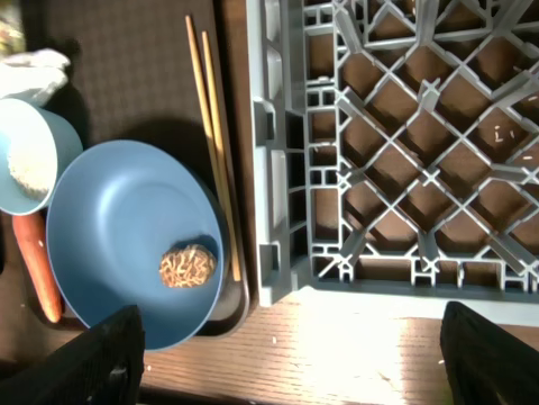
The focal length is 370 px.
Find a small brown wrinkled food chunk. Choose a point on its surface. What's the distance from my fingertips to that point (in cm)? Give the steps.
Where the fingertips would meet: pixel (294, 334), depth ≈ 9.5 cm
Small brown wrinkled food chunk: pixel (188, 266), depth ≈ 35.1 cm
Ahead = object depth - fingertip depth = 35.1 - 9.5 = 25.6 cm
Right of the fingertips ≈ -10.3 cm
Down from the fingertips ≈ 2.8 cm
Distance = √(ahead² + right² + down²) = √(25.6² + (-10.3)² + 2.8²) = 27.7 cm
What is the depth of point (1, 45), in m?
0.38
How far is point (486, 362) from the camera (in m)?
0.08
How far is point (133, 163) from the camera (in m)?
0.36
